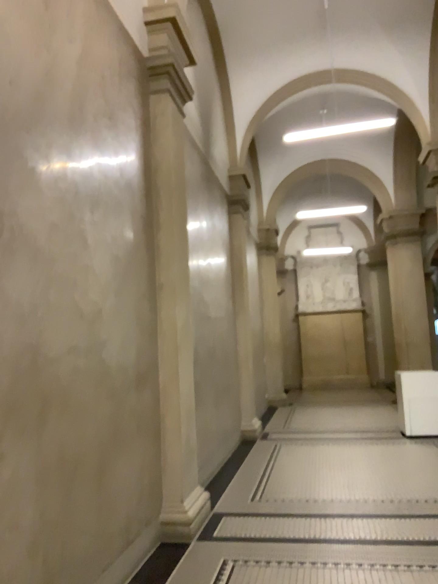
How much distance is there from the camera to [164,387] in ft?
14.2

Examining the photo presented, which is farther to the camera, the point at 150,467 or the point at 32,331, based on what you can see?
the point at 150,467

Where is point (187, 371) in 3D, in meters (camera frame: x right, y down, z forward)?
(-0.31, 0.76, 4.61)

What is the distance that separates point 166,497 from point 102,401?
1.49 metres

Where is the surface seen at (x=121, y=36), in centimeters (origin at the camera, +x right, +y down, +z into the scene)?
(-80, -206, 400)

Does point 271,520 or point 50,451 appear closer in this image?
point 50,451

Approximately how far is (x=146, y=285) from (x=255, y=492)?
7.68ft

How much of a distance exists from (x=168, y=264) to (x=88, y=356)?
1.57 m

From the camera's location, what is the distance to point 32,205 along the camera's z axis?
2.54 meters

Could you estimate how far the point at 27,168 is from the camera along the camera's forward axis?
2520 millimetres

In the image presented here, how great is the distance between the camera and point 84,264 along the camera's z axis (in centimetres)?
310

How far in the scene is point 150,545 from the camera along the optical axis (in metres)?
3.83

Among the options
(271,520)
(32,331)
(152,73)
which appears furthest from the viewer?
(152,73)

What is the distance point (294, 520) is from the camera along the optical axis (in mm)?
4270

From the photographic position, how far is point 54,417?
262cm

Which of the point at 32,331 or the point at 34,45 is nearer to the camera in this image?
the point at 32,331

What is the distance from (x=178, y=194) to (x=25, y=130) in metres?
2.19

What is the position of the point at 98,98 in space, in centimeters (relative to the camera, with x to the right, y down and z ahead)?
(-86, -135, 347)

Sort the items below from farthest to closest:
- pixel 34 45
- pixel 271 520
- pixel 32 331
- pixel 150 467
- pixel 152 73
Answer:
pixel 152 73, pixel 271 520, pixel 150 467, pixel 34 45, pixel 32 331

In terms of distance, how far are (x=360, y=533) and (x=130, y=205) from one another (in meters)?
3.20

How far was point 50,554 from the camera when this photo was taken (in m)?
2.48

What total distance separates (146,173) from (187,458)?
8.53 ft

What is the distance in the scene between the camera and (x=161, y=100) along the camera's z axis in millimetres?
4684
